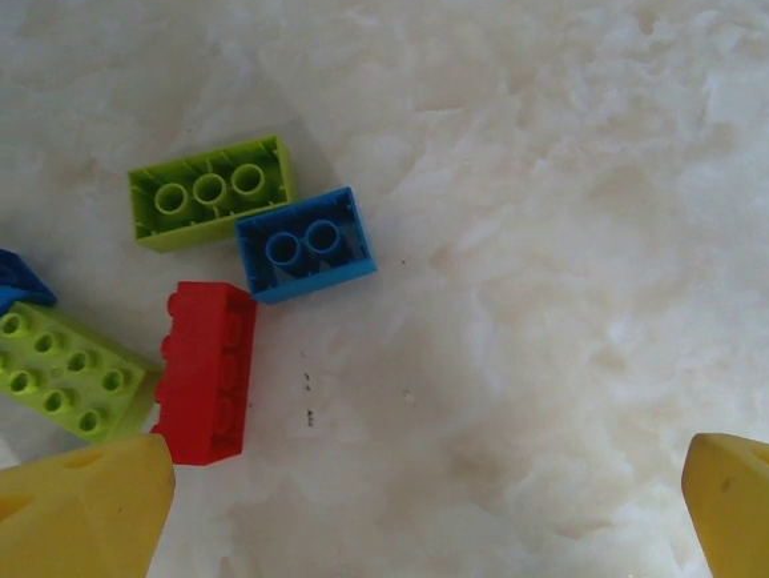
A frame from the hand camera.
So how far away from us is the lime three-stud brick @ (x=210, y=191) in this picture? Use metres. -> The lime three-stud brick @ (x=210, y=191) appears at a camera distance of 0.216 metres.
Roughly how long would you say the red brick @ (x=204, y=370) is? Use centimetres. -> At full length, the red brick @ (x=204, y=370) measures close to 6.3 centimetres.
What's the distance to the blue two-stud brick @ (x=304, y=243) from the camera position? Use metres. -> In camera coordinates, the blue two-stud brick @ (x=304, y=243) has a depth of 0.208 metres.
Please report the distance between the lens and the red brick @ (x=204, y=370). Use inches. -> The red brick @ (x=204, y=370) appears at a camera distance of 7.2 inches.
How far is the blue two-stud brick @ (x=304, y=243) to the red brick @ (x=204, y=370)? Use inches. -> The direct distance between the blue two-stud brick @ (x=304, y=243) and the red brick @ (x=204, y=370) works out to 2.4 inches.
